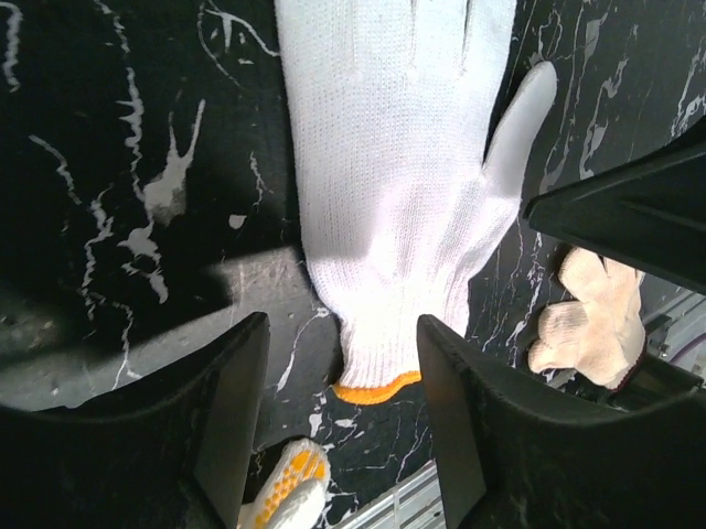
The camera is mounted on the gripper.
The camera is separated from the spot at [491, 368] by 3.7 inches.
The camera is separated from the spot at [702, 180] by 6.7 inches.
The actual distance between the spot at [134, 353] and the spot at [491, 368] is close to 4.4 inches.
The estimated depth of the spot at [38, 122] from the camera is 4.2 inches.
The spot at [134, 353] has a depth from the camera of 5.6 inches.
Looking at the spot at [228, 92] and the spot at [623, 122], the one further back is the spot at [623, 122].
